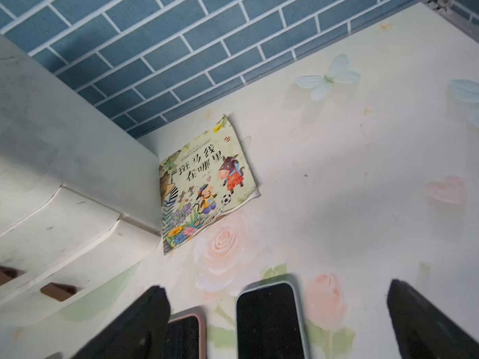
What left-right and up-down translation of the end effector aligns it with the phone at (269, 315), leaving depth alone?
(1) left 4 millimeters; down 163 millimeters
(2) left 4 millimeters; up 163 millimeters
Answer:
1
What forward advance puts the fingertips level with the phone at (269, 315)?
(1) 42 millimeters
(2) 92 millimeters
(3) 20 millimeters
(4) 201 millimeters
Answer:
2
